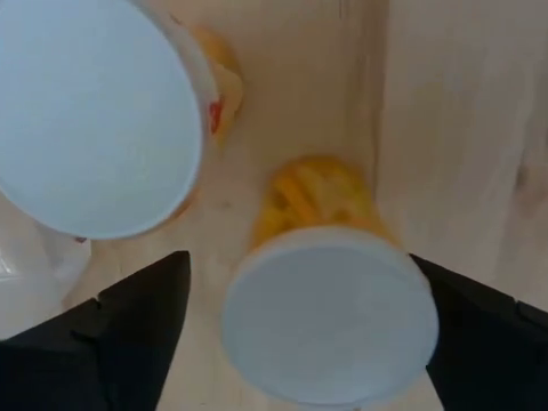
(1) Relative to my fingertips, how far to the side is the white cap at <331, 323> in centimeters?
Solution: 0.4 to the right
